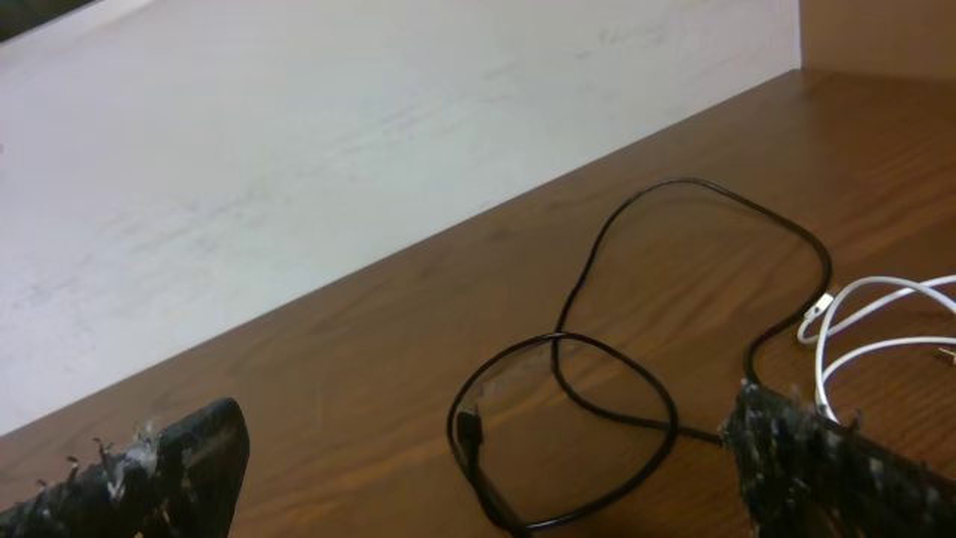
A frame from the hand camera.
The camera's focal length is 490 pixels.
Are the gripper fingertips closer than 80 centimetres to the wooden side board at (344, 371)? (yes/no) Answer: Yes
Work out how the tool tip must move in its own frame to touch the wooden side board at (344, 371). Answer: 12.2 centimetres to the left, 20.2 centimetres down, 29.5 centimetres forward
